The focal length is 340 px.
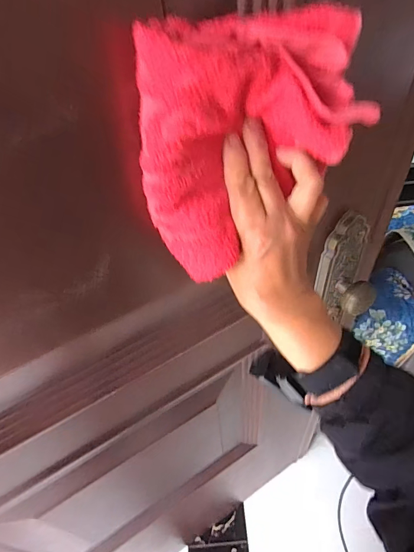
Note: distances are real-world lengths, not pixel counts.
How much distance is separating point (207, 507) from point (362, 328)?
86.5cm

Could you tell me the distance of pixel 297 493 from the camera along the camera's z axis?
1167 mm

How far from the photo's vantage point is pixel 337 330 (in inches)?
11.93

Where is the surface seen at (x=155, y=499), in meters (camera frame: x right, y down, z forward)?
(-0.114, 0.491, 0.768)

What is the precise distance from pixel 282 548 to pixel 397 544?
107.9 cm

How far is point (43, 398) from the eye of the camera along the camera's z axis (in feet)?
1.177

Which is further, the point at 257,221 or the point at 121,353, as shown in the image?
the point at 121,353

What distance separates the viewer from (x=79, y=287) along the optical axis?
285mm

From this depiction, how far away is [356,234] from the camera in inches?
17.89

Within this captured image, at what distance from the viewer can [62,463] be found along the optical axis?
1.444 feet

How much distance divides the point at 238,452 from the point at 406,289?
0.565 metres

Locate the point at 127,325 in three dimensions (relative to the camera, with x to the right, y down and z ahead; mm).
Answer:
(-88, 56, 386)

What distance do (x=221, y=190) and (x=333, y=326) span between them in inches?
6.05

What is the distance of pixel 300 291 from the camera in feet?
0.970

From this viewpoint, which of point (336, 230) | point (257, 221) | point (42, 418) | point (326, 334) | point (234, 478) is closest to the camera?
point (257, 221)

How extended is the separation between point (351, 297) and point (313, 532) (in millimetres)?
1006

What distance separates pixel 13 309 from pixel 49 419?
0.537 feet

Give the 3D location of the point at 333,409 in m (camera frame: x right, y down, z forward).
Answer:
(0.107, 0.113, 0.292)

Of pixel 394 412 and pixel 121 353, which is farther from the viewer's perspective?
pixel 121 353

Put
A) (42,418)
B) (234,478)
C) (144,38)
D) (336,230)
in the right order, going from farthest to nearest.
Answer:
(234,478), (336,230), (42,418), (144,38)

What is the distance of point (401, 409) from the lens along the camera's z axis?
28.4cm

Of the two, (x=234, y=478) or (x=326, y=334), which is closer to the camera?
(x=326, y=334)

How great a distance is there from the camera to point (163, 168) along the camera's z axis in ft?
0.747
